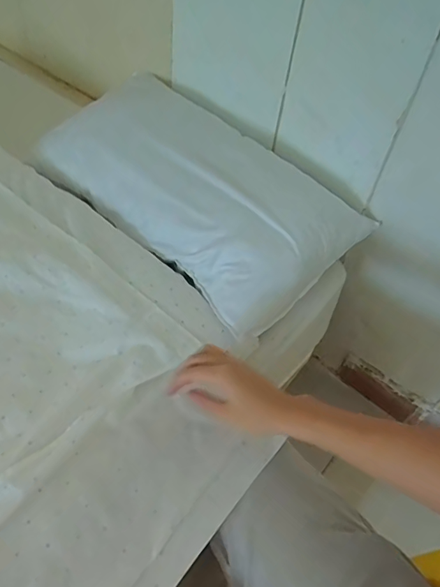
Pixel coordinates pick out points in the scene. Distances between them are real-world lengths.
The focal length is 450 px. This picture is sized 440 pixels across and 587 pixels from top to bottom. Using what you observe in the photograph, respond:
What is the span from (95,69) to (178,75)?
440 mm

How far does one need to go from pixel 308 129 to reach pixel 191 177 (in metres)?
0.292

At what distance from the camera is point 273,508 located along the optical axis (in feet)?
1.862

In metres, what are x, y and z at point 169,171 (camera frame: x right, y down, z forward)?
(-0.091, -0.218, 0.801)

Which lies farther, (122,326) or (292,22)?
(292,22)

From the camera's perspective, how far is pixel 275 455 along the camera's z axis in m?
0.578

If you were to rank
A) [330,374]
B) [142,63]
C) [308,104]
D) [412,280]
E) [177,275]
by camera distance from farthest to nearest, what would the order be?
[330,374] → [142,63] → [412,280] → [308,104] → [177,275]

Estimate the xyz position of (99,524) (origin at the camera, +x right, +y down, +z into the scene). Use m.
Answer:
(-0.144, 0.278, 0.536)

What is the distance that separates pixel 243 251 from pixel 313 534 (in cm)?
40.9

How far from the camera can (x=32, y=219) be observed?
77.5 cm

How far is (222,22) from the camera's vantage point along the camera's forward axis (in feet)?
2.911

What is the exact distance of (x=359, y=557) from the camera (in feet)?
1.716

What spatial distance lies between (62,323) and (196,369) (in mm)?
247

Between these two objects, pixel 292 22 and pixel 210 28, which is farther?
pixel 210 28

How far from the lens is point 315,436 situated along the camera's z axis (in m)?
0.506

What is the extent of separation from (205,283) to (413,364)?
27.74 inches

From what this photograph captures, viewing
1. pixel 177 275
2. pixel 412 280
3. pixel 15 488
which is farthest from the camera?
pixel 412 280

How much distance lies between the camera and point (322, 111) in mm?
871

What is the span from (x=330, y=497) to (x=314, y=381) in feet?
2.790

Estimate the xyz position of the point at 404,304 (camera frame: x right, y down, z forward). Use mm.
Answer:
(459, 28, 1109)

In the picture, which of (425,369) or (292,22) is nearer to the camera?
(292,22)

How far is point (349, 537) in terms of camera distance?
53.3 centimetres

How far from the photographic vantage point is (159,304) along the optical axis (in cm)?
70.0
